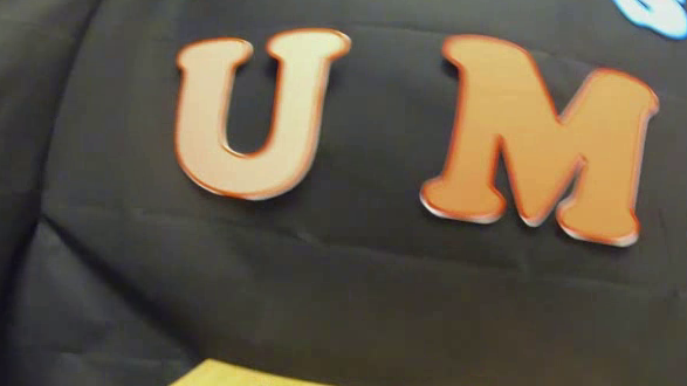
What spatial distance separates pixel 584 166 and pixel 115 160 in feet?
2.855

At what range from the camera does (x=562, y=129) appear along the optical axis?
537mm

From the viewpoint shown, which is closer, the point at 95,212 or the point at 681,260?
the point at 681,260

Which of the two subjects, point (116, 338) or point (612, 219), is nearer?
point (612, 219)

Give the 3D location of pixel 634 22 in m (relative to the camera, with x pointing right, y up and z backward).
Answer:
(0.607, 0.455, -0.546)

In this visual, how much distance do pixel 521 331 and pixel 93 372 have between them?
0.923 metres

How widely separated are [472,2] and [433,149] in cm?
33.8

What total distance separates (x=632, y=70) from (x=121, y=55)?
40.61 inches

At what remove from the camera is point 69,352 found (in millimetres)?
645

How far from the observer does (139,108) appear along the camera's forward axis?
647 mm

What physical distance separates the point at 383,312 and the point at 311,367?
20.7 centimetres

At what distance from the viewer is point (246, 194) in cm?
59.2

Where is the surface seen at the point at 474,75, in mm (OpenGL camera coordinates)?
(207, 224, -559)

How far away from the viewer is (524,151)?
53.7cm

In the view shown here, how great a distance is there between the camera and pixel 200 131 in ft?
2.000

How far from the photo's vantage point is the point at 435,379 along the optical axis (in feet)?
1.896

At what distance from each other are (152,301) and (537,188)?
2.542 ft

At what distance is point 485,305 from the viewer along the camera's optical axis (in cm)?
54.5

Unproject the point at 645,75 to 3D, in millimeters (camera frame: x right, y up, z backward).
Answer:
(582, 296, -531)

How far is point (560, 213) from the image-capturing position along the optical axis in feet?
1.714
